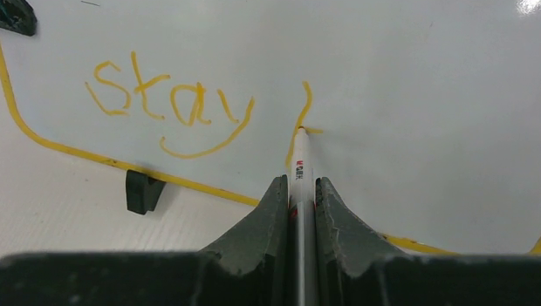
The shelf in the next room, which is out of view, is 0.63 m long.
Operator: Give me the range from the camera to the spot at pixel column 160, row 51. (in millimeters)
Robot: 220 millimeters
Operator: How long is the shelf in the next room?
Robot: The shelf in the next room is 0.63 m long.
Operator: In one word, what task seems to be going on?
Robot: Writing
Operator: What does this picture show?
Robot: A black gripper holds a white pen-like marker against a white board with a yellow border, where the word "stay" and part of another letter are written in yellow-orange.
